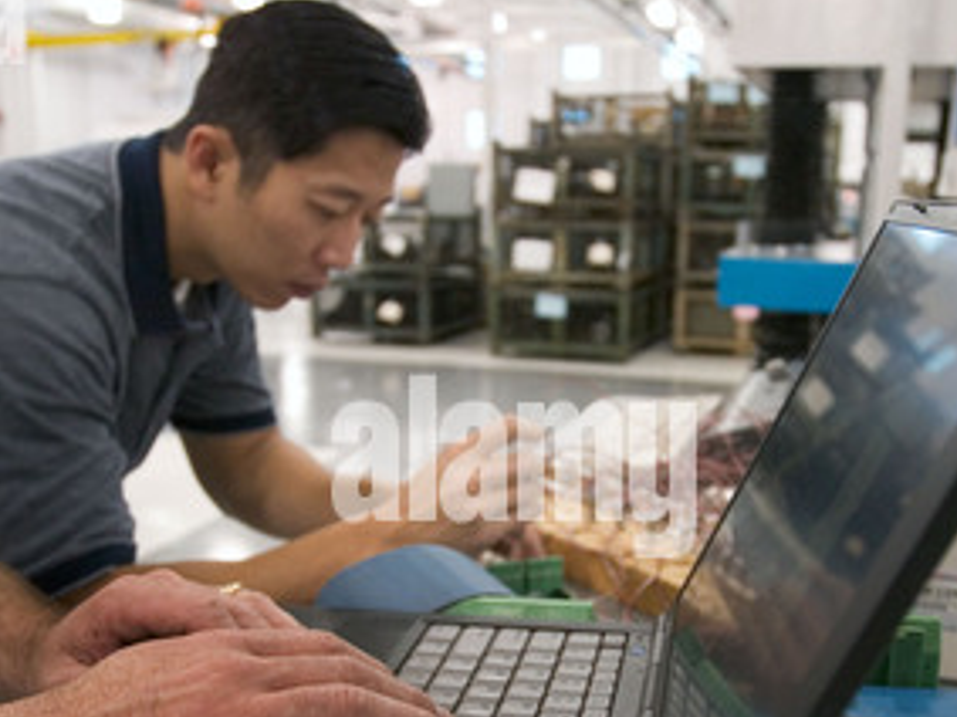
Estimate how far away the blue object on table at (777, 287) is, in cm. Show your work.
Endpoints: (716, 279), (847, 287)
Actual size ≈ 19.6 cm
Apparent size = √((847 − 716)² + (287 − 279)²) = 131 px
Focal length ≈ 1090 px
Depth = focal length × actual size ÷ apparent size = 1090 × 19.6 ÷ 131 = 163.1 cm
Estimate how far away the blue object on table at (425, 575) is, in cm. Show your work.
Endpoints: (317, 593), (512, 593)
Actual size ≈ 17.7 cm
Apparent size = 512 − 317 = 195 px
Depth = focal length × actual size ÷ apparent size = 1090 × 17.7 ÷ 195 = 98.9 cm
